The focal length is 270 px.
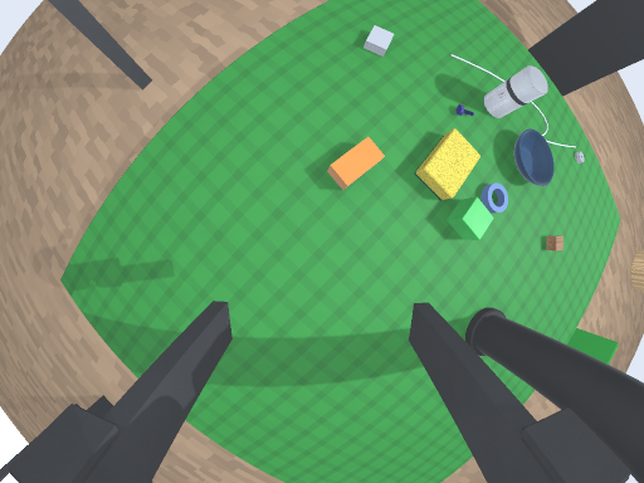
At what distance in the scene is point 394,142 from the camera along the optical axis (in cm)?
38.3

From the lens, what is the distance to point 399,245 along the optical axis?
38.8 cm

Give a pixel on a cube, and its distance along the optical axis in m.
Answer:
(471, 219), 0.349 m

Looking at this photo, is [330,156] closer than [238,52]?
Yes

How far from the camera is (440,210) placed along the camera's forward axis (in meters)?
0.393

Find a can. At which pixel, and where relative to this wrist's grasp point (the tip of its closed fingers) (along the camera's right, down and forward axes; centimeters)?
(516, 92), offset (32.0, -28.7, 17.4)

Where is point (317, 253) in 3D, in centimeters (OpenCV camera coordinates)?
(-0.6, 1.7, 37.8)

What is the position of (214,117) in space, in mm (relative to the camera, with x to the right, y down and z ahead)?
(-166, -191, 357)

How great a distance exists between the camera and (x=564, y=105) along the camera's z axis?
1.379ft

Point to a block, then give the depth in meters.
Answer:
(355,162), 0.341 meters

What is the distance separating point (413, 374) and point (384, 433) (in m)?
0.138

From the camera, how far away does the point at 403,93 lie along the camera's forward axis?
0.381 meters

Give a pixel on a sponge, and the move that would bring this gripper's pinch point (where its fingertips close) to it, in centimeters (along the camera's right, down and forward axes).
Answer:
(448, 165), offset (18.7, -15.5, 22.0)

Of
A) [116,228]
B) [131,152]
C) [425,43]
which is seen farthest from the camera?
[131,152]

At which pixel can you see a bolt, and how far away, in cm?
[460,111], 37.5 cm

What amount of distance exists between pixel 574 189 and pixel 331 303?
0.631m

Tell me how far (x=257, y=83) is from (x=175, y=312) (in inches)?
15.02

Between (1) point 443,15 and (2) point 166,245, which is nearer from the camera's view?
(2) point 166,245

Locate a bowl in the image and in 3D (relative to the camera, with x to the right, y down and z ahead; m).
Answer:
[533,157], at (0.432, -0.171, 0.403)

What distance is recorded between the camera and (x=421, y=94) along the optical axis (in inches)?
15.13

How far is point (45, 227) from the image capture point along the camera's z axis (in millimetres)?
1054

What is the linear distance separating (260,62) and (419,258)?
0.407 metres

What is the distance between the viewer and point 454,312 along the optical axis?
402 millimetres
